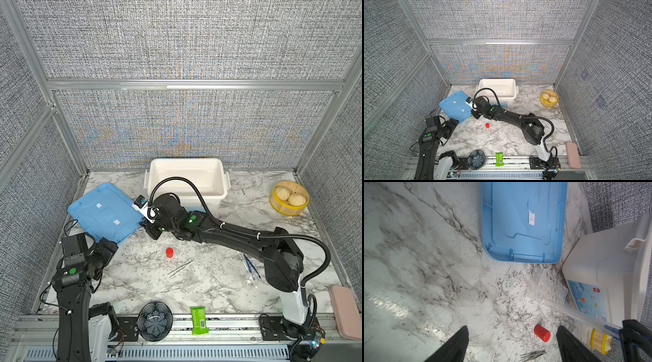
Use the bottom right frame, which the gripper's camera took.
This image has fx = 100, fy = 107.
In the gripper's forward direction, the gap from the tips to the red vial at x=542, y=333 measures 12 cm.
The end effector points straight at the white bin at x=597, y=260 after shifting 23 cm right and 0 cm up.
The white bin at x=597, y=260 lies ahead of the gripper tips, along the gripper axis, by 19 cm.
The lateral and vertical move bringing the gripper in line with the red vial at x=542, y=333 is 9 cm right and 17 cm down.
